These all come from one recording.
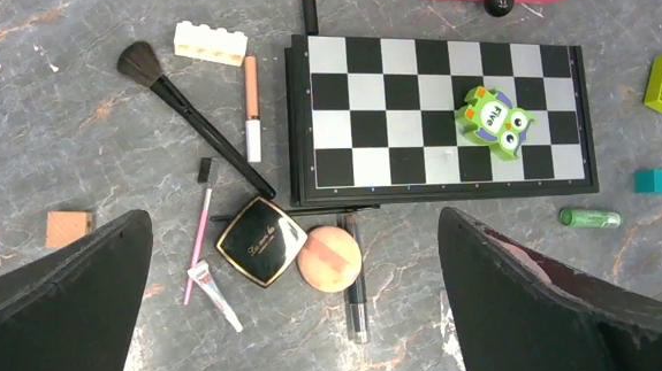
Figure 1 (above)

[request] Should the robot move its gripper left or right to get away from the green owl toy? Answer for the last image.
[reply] Left
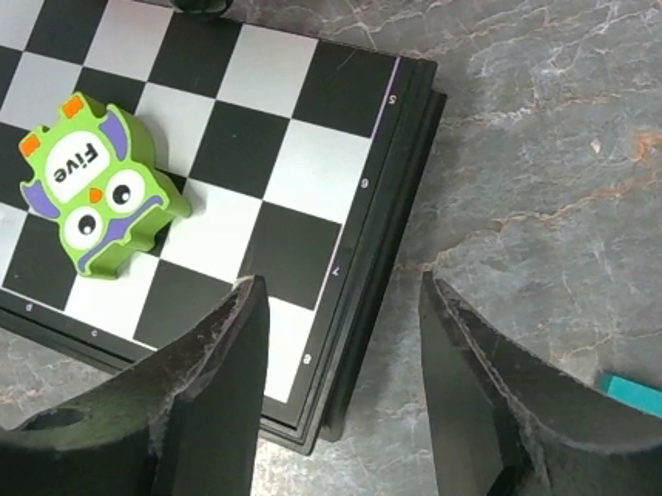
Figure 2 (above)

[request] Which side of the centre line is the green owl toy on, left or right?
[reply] Left
